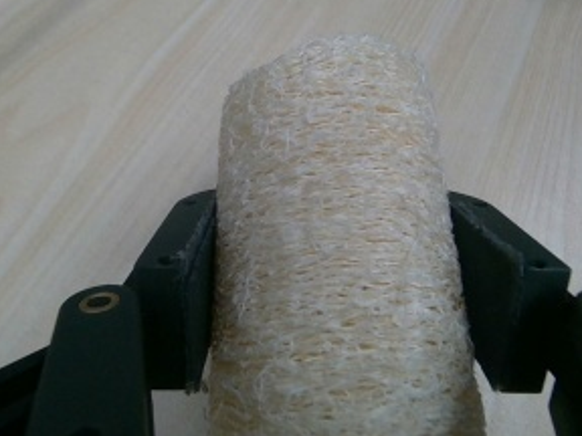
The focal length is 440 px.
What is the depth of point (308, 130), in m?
0.067
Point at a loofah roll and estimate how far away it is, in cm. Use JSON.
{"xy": [342, 352], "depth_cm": 5.4}
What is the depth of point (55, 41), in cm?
16.7
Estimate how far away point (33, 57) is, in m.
0.163
